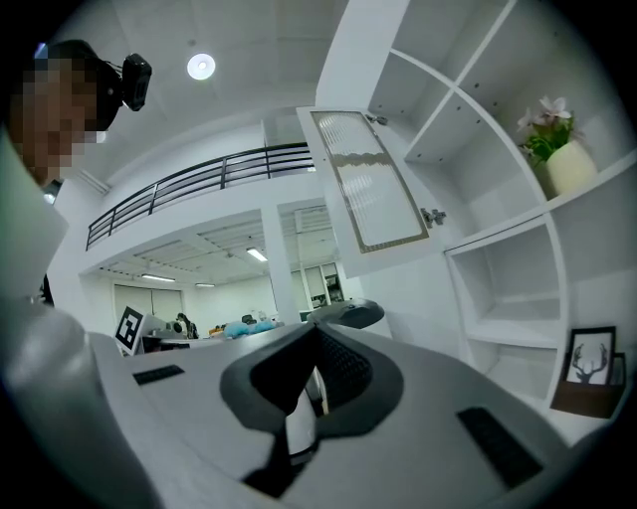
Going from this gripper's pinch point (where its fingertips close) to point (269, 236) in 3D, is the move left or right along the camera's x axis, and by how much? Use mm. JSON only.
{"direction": "left", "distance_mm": 580}

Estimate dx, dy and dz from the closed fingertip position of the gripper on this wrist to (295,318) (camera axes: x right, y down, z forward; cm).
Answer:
(-25.7, 69.2, 146.8)

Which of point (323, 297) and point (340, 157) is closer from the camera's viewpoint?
point (340, 157)

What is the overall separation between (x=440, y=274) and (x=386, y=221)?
540mm

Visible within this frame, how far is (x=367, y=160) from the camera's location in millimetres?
401

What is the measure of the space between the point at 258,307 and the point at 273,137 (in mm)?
5016

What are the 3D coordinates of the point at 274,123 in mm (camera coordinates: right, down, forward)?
(-1014, -2896, 2738)

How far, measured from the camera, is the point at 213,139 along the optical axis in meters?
2.46

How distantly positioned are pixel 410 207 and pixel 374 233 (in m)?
0.15

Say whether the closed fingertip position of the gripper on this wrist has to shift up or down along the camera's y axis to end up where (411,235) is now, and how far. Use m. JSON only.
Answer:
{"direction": "up", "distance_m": 0.095}

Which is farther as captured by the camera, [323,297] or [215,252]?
[323,297]

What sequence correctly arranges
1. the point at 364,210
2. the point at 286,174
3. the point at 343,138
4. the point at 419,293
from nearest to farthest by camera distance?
the point at 364,210, the point at 343,138, the point at 419,293, the point at 286,174

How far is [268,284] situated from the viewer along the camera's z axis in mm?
4888

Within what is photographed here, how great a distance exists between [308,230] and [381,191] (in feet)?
8.81

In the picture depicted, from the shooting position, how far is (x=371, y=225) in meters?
0.35

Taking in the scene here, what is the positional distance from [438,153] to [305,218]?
227.2 centimetres

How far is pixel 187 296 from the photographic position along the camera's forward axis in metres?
4.37

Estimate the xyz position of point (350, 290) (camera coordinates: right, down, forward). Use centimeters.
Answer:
(108.7, 134.9, 499.8)

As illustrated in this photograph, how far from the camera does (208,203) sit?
1761 mm

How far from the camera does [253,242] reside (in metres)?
3.16

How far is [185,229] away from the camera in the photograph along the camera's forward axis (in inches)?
68.10

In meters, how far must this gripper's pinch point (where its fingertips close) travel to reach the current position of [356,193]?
0.35

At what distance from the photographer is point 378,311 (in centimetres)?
91.2

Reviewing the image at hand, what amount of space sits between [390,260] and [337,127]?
471 millimetres

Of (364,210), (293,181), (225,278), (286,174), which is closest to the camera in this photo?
(364,210)

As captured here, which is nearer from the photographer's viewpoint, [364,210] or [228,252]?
[364,210]

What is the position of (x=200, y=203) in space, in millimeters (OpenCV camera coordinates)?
(-1668, -679, 1753)
